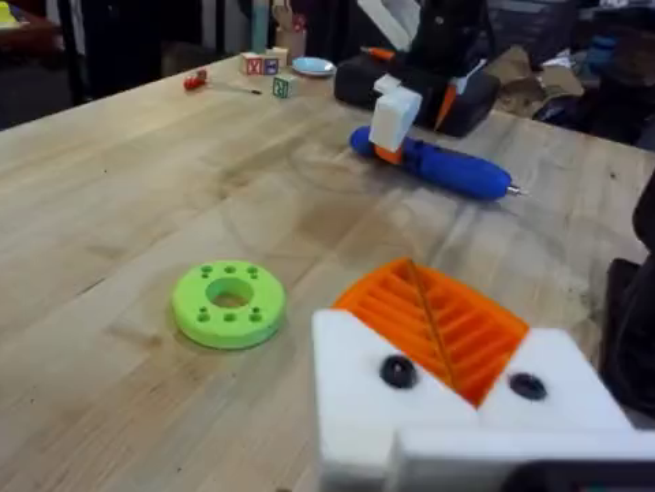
Tell me: the screwdriver located at (435,161) or the green disc located at (228,301), which is nearer the camera?
Answer:
The green disc is closer to the camera.
What distance separates the spot at pixel (345,96) from the camera? (Unit: millimetres)
Answer:
Roughly 836 millimetres from the viewpoint.
Pick the nearer of the spot at pixel (541,176) and the spot at pixel (37,86).
Answer:
Should be the spot at pixel (541,176).
The spot at pixel (561,172) closer than 1000 millimetres to the lens? (Y/N)
Answer:
Y
